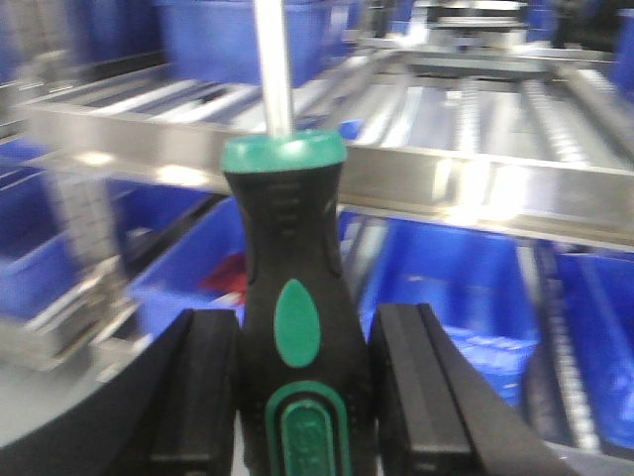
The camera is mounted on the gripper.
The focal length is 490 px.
What's the z-distance of the spot at <272, 58> from the camera?
It's about 10.1 centimetres away.
What is the distance between the camera and the spot at <256, 88>?
Approximately 101.7 centimetres.
Quick one: depth of the spot at <489, 167>?
63.5 centimetres.
What's the distance to the spot at <65, 72> from the camera position?
Maybe 97.4 centimetres.
which of the spot at <195, 159> and the spot at <596, 379> does the camera see from farther away
Looks like the spot at <596, 379>.
Work out how far the spot at <473, 254> is from the camera's viewpoint.
I'd say 130.6 centimetres.
what is distance between the spot at <272, 58> and the spot at <195, 159>
Around 68.3 centimetres.
